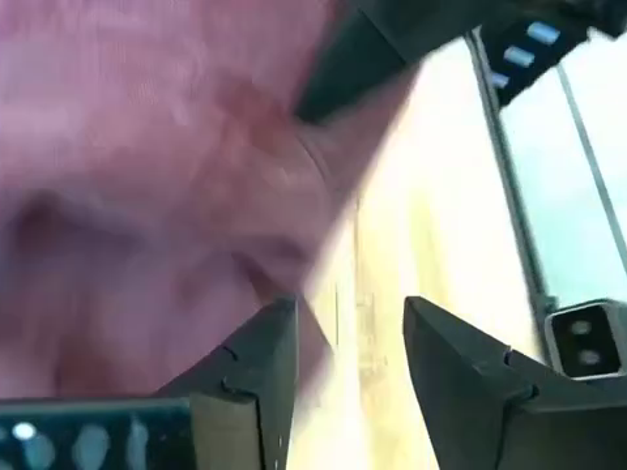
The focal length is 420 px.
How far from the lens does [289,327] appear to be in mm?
86

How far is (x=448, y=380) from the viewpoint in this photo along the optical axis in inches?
3.11

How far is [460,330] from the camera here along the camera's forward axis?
8.3 centimetres

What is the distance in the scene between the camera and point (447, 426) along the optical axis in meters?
0.080

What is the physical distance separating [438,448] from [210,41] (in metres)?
0.160

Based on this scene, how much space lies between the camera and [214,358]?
0.229 feet

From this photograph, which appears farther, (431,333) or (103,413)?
(431,333)

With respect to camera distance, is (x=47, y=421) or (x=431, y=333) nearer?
(x=47, y=421)

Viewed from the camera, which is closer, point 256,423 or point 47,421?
point 47,421

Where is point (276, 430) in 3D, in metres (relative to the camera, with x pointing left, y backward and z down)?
(0.007, -0.076, 0.035)

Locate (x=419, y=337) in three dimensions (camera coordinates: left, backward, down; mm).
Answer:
(-24, -93, 23)

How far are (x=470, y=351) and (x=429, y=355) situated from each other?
1.5cm

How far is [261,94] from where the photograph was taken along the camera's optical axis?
167 millimetres

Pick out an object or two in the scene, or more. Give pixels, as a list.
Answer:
- hat [119,196]

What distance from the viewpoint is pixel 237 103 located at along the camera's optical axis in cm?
16.8

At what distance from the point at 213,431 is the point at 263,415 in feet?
0.079

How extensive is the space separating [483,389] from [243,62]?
0.485 ft

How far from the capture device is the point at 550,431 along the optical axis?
5.2cm
